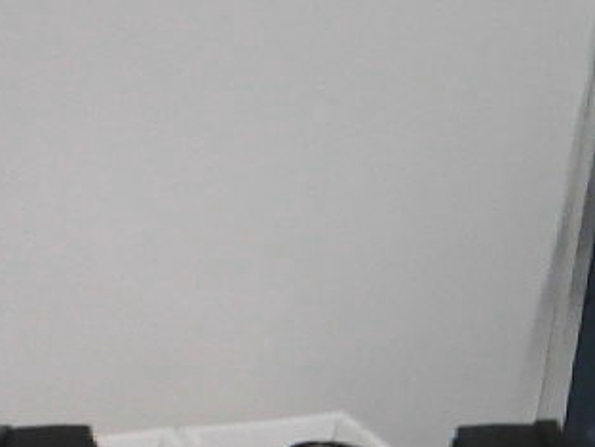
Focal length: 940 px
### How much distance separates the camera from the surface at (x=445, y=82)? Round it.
around 34 inches

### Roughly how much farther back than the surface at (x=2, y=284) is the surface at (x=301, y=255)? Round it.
around 5 inches

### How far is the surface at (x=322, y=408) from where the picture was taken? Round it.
around 35 inches

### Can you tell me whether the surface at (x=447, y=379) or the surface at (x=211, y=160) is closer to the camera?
the surface at (x=211, y=160)

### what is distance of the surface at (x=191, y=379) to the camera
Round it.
around 32 inches

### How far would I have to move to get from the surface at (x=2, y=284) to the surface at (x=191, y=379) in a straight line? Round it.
around 7 inches

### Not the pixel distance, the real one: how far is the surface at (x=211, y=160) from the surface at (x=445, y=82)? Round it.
around 9 inches

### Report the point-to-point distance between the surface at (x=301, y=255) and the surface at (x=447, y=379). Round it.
around 9 inches

